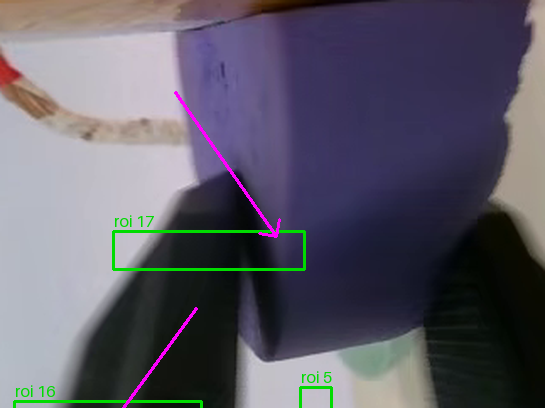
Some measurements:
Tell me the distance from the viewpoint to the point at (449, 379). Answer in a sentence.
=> Seen from the camera, the point at (449, 379) lies at a depth of 80 mm.
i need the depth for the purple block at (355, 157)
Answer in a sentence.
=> The purple block at (355, 157) is at a depth of 67 mm.
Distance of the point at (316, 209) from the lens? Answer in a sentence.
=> In this image, the depth of the point at (316, 209) is roughly 71 mm.
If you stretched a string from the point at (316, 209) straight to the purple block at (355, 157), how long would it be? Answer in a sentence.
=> The distance of the point at (316, 209) from the purple block at (355, 157) is about 7 mm.
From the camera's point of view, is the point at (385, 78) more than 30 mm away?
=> yes
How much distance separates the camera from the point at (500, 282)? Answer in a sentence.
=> The point at (500, 282) has a depth from the camera of 73 mm.
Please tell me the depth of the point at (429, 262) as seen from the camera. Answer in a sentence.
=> The distance from the camera to the point at (429, 262) is 78 mm.
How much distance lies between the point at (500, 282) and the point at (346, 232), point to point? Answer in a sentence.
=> A string stretched from the point at (500, 282) to the point at (346, 232) would measure 17 mm.
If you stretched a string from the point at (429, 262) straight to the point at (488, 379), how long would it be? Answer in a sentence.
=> The segment joining the point at (429, 262) and the point at (488, 379) has a length of 14 mm.
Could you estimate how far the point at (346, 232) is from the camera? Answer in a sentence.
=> From the lens, the point at (346, 232) is about 73 mm away.
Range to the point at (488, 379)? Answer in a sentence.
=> From where the picture was taken, the point at (488, 379) is about 72 mm away.
